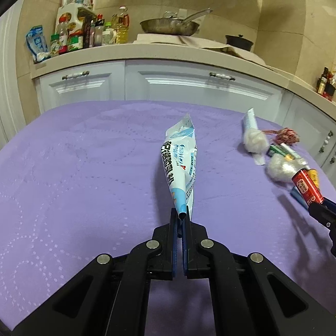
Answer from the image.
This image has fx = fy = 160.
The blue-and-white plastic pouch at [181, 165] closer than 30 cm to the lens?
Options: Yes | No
Yes

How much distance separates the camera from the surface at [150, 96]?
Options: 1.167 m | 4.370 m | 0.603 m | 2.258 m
0.603 m

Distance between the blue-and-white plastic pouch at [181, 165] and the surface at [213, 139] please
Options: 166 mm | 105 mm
166 mm

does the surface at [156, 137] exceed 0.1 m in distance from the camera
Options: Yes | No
Yes

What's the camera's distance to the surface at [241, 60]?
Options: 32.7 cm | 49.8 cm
49.8 cm

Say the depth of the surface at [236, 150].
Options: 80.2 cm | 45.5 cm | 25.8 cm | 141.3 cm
25.8 cm

